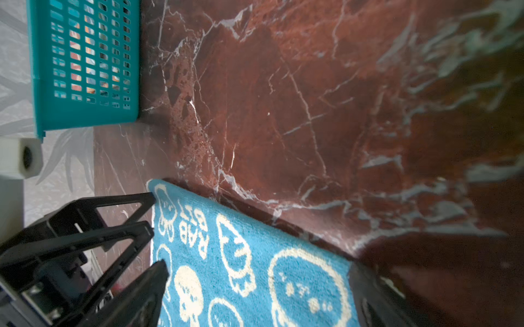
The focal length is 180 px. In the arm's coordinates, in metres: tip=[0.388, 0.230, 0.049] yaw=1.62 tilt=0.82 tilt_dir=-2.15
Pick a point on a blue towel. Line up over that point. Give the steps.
Blue towel: at (250, 276)
Going straight down, the gripper lands at: (286, 247)
Gap right in the picture: about -0.030 m
Gap up in the picture: about -0.030 m
Picture right, in the arm's axes = (cos(yaw), sin(yaw)) = (cos(1.62), sin(1.62)) = (-0.049, 0.999)
Picture up, in the arm's axes = (-sin(yaw), cos(yaw)) = (-0.999, -0.049)
Move = gap right * picture right + gap up * picture up = -0.030 * (-0.049, 0.999) + (-0.030) * (-0.999, -0.049) = (0.031, -0.029) m
Goal = tip + move = (0.388, 0.230) + (0.031, -0.029) = (0.419, 0.201) m
Length of the move = sqrt(0.031^2 + (-0.029)^2) = 0.042 m
Lined up to begin with (within 0.02 m)? 0.042 >= 0.02, so no
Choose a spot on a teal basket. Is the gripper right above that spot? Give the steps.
Teal basket: at (84, 34)
Going straight down, the gripper lands at: (286, 247)
Gap right in the picture: about -0.226 m
Gap up in the picture: about 0.189 m
Picture right, in the arm's axes = (cos(yaw), sin(yaw)) = (cos(1.62), sin(1.62)) = (-0.049, 0.999)
Picture up, in the arm's axes = (-sin(yaw), cos(yaw)) = (-0.999, -0.049)
Move = gap right * picture right + gap up * picture up = -0.226 * (-0.049, 0.999) + 0.189 * (-0.999, -0.049) = (-0.178, -0.235) m
Goal = tip + move = (0.388, 0.230) + (-0.178, -0.235) = (0.210, -0.005) m
Length of the move = sqrt((-0.178)^2 + (-0.235)^2) = 0.295 m
Lined up (within 0.02 m)? 0.295 >= 0.02, so no
